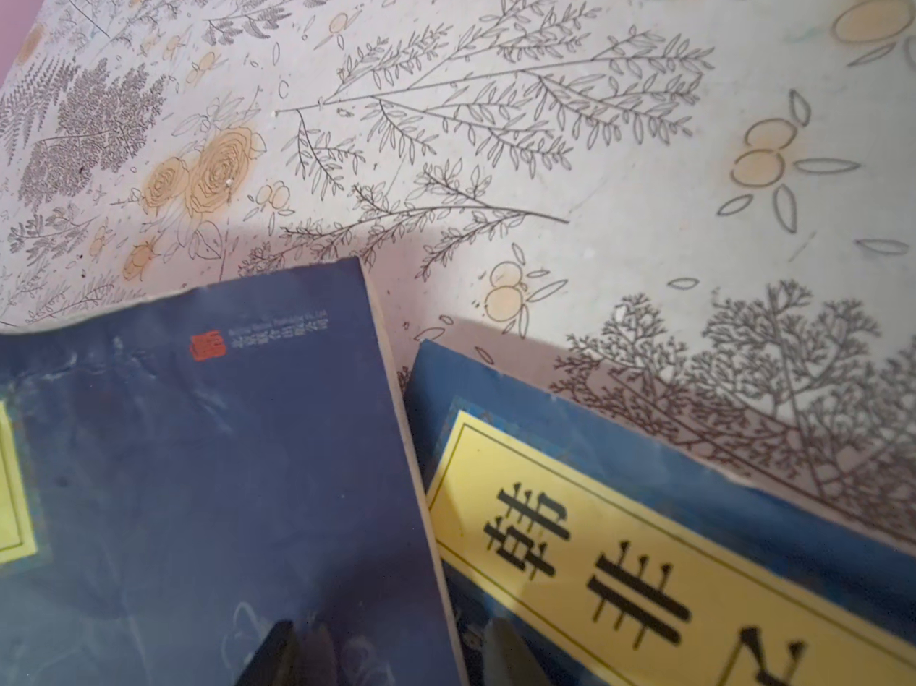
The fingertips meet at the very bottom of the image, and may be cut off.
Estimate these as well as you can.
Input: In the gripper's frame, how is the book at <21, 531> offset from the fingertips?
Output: Left 6.7 cm, up 2.4 cm and forward 0.6 cm.
